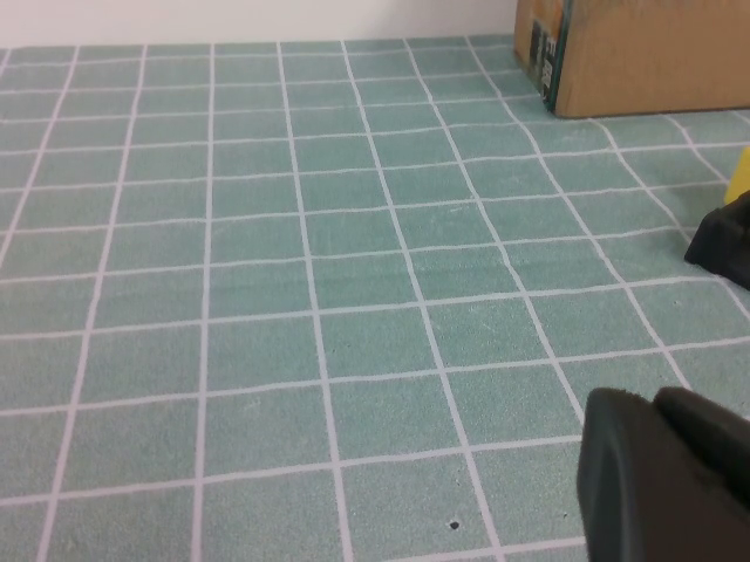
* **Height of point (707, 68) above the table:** 34 millimetres.
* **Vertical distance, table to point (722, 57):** 42 millimetres.
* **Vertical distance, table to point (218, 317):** 0 millimetres.
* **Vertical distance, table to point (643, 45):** 51 millimetres.
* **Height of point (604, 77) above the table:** 30 millimetres.
